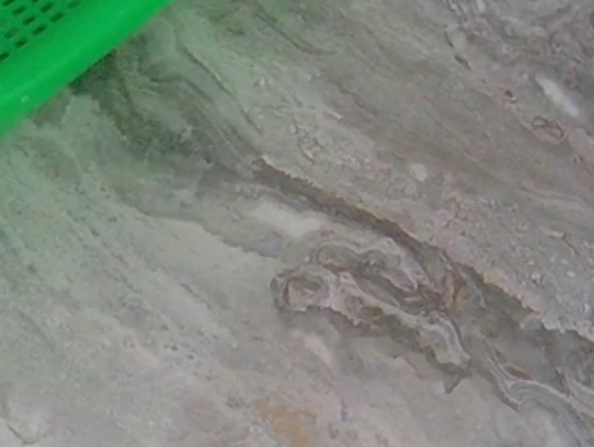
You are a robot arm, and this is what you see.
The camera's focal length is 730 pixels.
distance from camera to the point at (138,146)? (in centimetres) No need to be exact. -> 35
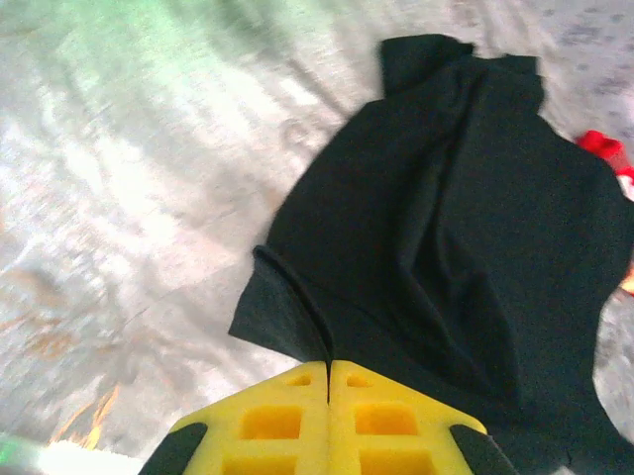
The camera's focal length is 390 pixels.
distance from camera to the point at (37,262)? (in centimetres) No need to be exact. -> 23
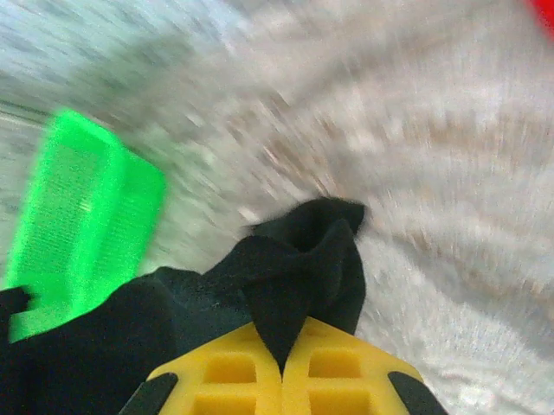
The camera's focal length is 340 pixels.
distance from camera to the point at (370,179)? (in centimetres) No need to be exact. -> 32
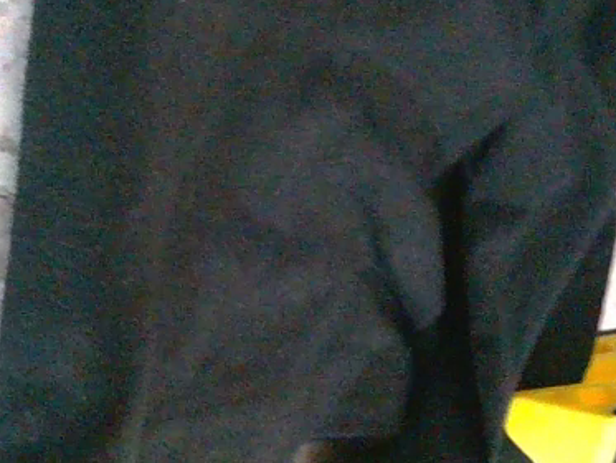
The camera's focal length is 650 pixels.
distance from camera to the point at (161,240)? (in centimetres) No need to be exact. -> 11
